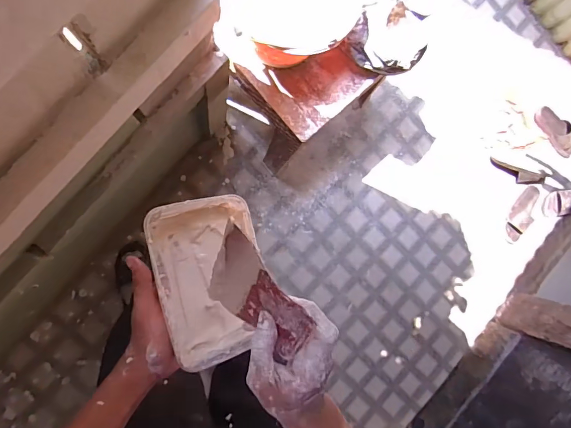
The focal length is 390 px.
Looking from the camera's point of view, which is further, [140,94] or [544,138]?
[544,138]

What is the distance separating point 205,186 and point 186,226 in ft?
3.130

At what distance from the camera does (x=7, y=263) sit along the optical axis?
729mm

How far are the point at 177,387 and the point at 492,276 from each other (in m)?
1.310

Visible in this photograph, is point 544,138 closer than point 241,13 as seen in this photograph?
No

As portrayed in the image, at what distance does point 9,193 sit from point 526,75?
1715 mm

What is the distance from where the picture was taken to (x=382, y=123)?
147.4 centimetres

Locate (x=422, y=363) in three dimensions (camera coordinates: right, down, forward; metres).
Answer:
(0.533, 0.580, 1.489)

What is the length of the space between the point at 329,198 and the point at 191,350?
1.058 metres

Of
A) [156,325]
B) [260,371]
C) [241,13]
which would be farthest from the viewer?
[241,13]

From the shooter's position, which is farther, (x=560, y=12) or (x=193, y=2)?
(x=560, y=12)

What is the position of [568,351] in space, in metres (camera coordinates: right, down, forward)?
(0.892, 0.433, 1.200)

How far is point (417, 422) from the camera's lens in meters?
1.438

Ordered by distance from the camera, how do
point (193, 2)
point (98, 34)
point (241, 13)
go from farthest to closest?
point (241, 13), point (193, 2), point (98, 34)

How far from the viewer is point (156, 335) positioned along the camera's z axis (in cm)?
38.9

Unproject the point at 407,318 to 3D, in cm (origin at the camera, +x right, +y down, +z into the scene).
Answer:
(47.0, 40.1, 147.0)

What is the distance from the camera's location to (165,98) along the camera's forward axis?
78.1 centimetres

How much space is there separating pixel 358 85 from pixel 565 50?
1092 mm

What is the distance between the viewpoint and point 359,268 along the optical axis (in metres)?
1.457

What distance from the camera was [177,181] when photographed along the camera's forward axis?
4.365ft

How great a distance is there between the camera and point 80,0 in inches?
12.25

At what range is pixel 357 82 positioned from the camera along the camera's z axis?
3.202 ft

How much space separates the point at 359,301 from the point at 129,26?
1.212 meters
